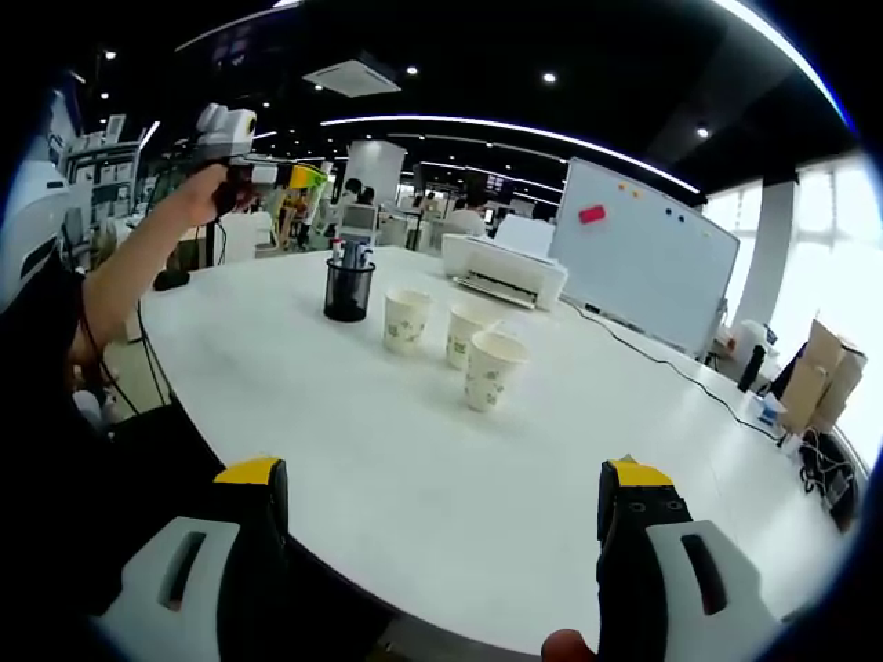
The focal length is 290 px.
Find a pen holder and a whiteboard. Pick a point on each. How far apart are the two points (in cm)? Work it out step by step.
Pen holder: pixel (348, 288), depth ≈ 47.8 cm
Whiteboard: pixel (654, 262), depth ≈ 96.7 cm
Difference in the image plane ≈ 108.7 cm
Depth difference = 96.7 - 47.8 = 48.9 cm
Total distance = √(difference in the image plane² + depth difference²) = √(108.7² + 48.9²) = 119.2 cm
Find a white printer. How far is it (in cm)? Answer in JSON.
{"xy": [522, 279], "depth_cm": 91.1}
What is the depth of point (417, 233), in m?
3.875
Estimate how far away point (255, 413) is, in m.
0.249
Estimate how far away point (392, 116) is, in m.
3.719
